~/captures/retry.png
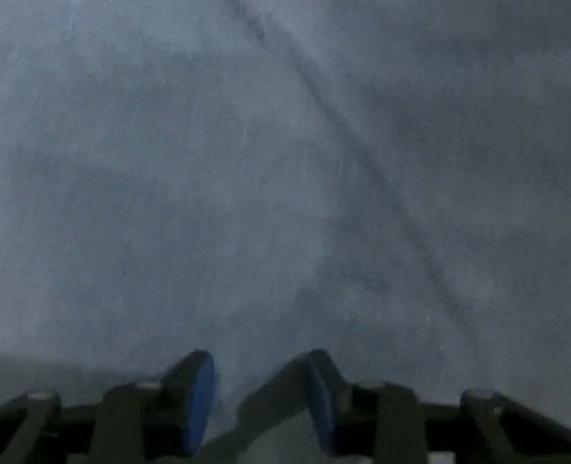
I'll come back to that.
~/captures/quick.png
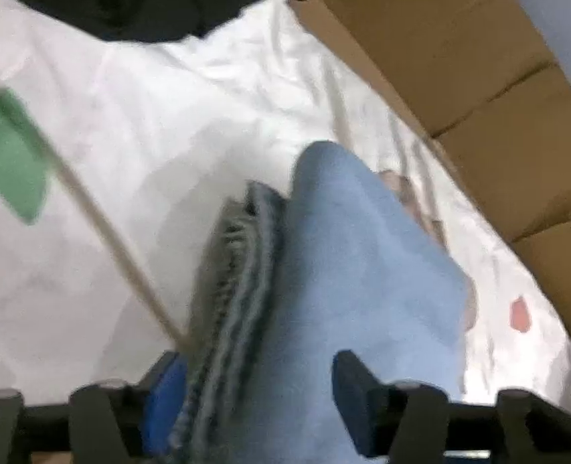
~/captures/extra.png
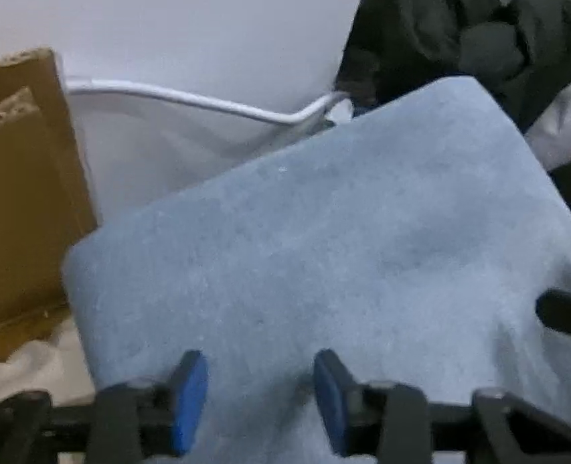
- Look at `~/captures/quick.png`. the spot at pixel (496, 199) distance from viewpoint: 67.7 centimetres
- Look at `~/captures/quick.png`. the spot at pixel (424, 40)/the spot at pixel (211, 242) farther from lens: the spot at pixel (424, 40)
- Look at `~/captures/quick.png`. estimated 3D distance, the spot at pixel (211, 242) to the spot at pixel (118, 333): 9.2 centimetres
